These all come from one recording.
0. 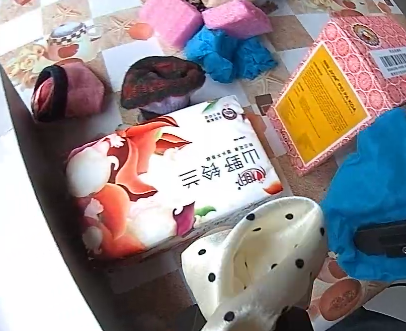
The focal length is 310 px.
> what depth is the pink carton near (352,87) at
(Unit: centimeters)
19.2 centimetres
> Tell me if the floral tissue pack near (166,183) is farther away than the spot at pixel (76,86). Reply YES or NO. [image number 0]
NO
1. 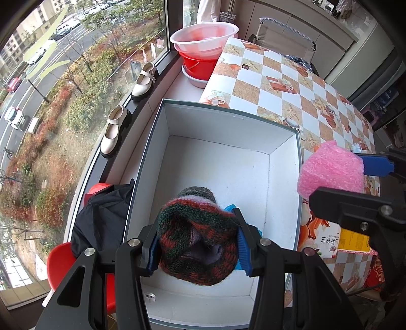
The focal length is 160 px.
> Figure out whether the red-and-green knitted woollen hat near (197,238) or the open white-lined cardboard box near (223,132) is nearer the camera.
the red-and-green knitted woollen hat
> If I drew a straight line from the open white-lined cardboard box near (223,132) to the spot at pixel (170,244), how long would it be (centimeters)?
20.6 centimetres
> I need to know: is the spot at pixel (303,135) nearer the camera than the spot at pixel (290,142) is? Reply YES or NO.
NO
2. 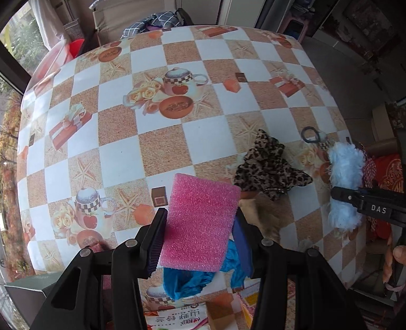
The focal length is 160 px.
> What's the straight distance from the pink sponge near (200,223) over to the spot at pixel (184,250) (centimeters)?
2.2 centimetres
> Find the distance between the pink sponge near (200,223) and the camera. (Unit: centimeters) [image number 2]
10.1 centimetres
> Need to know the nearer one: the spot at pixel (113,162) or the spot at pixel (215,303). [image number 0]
the spot at pixel (215,303)
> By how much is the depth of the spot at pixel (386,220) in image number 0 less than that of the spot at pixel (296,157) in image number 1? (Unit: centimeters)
5.4 centimetres
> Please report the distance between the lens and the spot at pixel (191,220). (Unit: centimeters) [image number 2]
10.0 centimetres
